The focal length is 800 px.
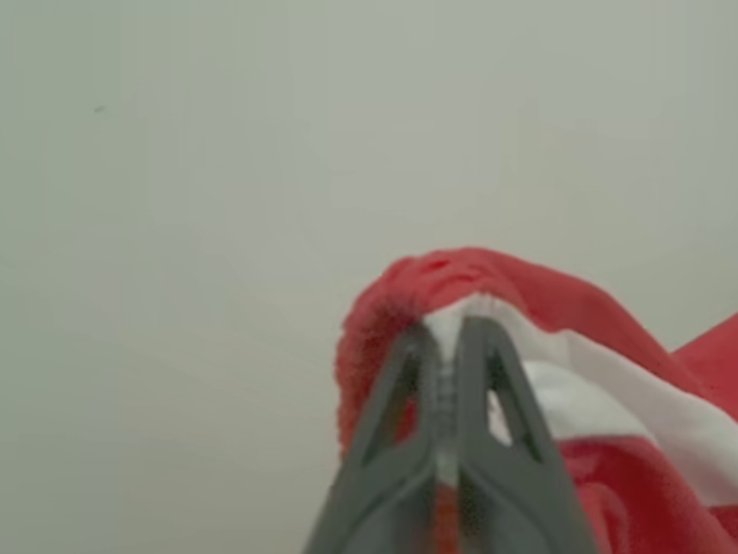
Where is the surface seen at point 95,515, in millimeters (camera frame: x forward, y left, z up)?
(230, 76, -67)

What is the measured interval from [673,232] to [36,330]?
30.5cm

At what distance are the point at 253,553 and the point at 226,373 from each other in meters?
0.068

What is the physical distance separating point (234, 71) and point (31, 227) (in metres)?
0.068

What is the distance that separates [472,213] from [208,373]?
0.116 metres

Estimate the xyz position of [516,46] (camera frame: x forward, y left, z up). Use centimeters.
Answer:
(29.2, -5.5, 8.6)

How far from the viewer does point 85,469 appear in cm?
22.4

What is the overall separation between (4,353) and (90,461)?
0.133 ft

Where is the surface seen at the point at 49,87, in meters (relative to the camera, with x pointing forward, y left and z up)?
(0.195, 0.076, 0.045)

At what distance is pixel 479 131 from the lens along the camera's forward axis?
0.290 meters

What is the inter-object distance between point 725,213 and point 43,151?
35.3cm

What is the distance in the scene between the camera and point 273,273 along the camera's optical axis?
24.8cm

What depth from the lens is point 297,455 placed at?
27.2 cm

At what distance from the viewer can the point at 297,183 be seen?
24.6 cm

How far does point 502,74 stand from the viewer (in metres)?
0.290

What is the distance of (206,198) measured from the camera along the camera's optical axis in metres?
0.228

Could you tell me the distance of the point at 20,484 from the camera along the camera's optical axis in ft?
0.703

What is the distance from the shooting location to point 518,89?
0.978 feet
